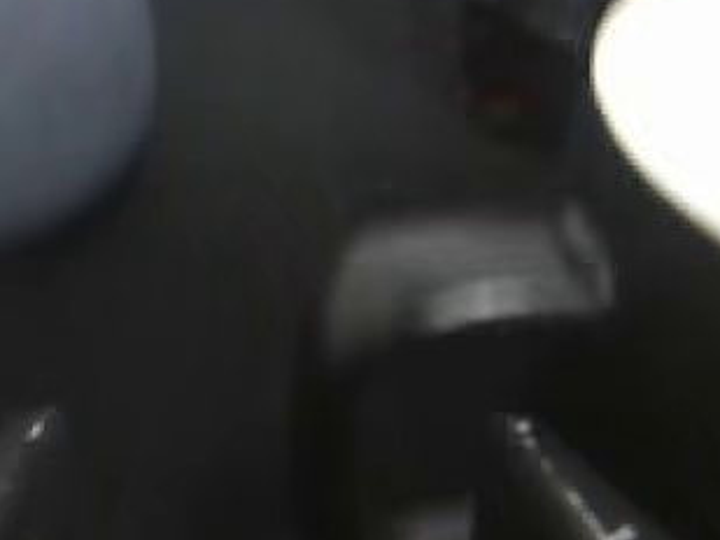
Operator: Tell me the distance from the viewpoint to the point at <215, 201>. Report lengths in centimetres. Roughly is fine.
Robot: 24 cm
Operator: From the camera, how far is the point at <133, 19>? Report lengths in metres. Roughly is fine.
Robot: 0.23 m
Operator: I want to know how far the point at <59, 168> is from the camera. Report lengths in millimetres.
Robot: 222 mm
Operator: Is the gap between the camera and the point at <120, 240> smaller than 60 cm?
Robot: Yes
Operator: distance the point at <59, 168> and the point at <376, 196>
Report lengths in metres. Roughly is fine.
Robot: 0.07 m
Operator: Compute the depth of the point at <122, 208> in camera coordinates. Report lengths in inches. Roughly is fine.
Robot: 9 in
